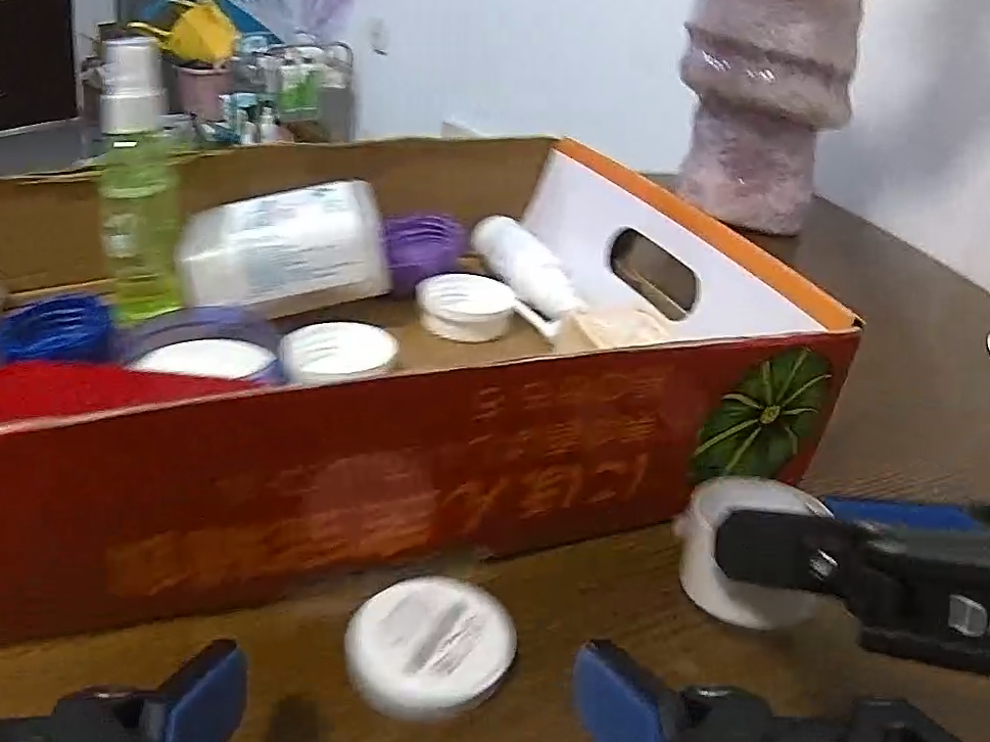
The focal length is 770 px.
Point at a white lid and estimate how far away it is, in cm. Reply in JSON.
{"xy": [429, 648], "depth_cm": 18.9}
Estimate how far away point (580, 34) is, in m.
0.982
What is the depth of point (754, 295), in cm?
26.5
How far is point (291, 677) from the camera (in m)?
0.189
